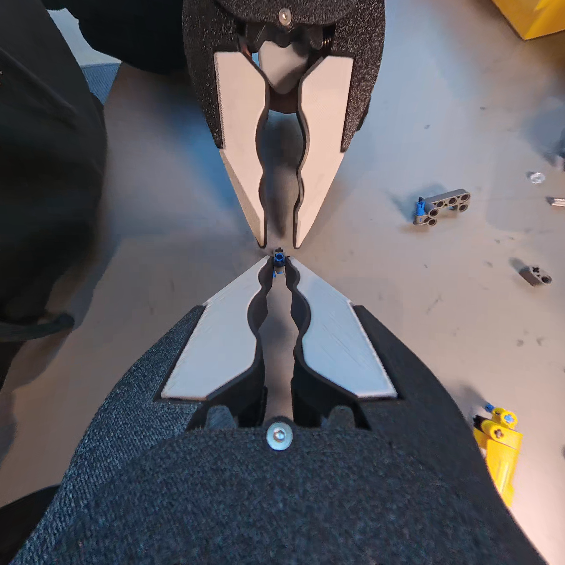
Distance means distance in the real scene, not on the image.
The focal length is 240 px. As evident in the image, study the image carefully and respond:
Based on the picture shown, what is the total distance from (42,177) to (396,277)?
0.257 metres

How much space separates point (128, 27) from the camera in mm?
242

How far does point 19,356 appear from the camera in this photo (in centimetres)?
18.2

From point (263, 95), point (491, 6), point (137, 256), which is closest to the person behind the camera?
point (263, 95)

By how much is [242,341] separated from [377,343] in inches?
1.76

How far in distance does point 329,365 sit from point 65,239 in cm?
22.0

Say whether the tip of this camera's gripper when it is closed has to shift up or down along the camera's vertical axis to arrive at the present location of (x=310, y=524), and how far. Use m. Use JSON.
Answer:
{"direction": "down", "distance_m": 0.055}

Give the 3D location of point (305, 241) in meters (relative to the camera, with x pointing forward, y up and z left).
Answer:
(0.187, 0.032, -0.018)

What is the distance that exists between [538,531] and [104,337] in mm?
292

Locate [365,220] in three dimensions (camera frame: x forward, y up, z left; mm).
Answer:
(187, 49, -66)

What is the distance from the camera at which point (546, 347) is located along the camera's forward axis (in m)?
0.151

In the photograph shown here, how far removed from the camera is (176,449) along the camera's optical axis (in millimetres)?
49

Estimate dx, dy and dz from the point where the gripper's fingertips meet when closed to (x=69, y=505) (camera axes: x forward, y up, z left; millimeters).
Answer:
(-108, -56, 40)

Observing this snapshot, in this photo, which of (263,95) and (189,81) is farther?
(189,81)

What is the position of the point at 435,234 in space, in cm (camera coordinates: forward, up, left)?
(17.9, 3.6, -11.6)

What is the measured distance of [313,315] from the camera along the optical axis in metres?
0.091

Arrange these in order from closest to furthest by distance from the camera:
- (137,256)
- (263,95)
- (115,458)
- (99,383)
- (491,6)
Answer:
(115,458), (263,95), (99,383), (137,256), (491,6)

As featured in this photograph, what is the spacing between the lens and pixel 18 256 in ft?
0.506

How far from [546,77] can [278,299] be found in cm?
30.5

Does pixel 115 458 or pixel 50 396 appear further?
pixel 50 396

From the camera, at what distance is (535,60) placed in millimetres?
214

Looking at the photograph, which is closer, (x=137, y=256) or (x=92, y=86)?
(x=137, y=256)

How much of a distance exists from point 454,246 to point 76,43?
0.479 metres

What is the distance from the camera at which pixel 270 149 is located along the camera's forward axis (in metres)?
0.214

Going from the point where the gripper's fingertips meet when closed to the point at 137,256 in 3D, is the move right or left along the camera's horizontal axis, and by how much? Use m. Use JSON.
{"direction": "left", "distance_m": 0.120}

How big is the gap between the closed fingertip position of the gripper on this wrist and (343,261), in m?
0.054

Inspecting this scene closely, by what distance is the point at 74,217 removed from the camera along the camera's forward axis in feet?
0.614
